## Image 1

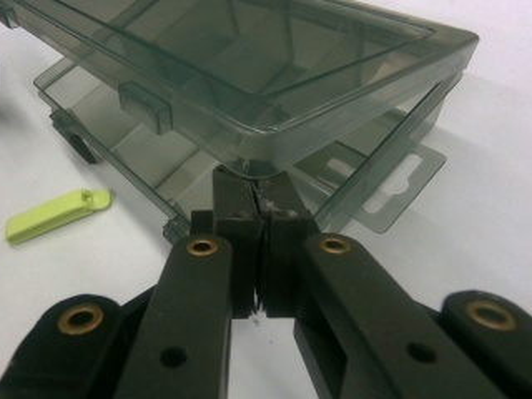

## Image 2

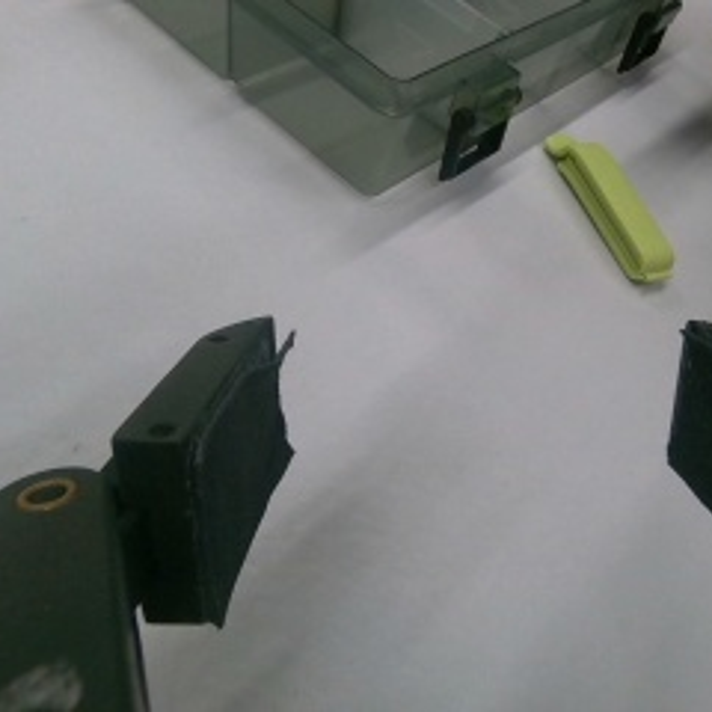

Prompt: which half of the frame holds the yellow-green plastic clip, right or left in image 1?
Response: left

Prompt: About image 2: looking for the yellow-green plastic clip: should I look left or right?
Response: right

